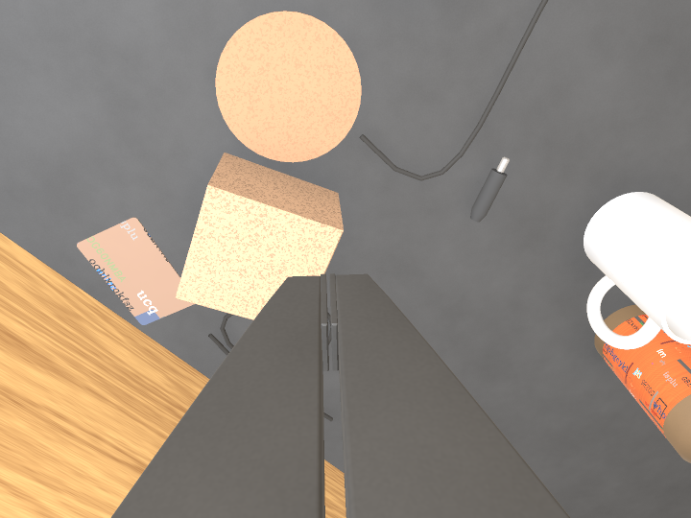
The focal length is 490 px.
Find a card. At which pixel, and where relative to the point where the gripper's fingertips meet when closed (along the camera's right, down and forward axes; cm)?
(135, 270), offset (-16.1, 0.1, 27.8)

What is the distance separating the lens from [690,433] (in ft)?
1.121

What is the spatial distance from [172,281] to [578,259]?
0.334 m

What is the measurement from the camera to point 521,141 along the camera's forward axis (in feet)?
1.173

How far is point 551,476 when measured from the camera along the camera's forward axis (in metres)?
0.547

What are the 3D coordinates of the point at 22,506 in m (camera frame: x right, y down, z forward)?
(-0.344, 0.264, 0.524)

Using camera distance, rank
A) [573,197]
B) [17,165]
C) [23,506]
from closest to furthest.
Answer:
1. [17,165]
2. [573,197]
3. [23,506]

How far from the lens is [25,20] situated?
30.0 centimetres

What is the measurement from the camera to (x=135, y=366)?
771 mm

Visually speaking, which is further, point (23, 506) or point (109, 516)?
point (109, 516)

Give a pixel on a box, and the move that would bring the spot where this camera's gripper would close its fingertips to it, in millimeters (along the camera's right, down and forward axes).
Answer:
(257, 237), offset (-51, -22, 198)

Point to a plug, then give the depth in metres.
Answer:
[488,191], 0.363 metres

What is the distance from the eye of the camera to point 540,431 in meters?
0.510

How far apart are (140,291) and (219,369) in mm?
348

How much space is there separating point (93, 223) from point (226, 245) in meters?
0.128

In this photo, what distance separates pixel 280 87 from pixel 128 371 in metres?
0.591

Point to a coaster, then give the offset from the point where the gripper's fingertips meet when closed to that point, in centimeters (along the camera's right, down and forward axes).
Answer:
[288,86], offset (-3.4, -12.2, 21.6)

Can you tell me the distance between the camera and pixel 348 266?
39.9cm

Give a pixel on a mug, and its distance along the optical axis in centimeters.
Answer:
(642, 266), 33.1 centimeters

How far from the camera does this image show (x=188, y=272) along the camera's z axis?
12.45 inches

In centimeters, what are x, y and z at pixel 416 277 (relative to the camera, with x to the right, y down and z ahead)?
(5.9, 1.6, 40.9)

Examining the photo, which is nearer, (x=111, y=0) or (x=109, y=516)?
(x=111, y=0)
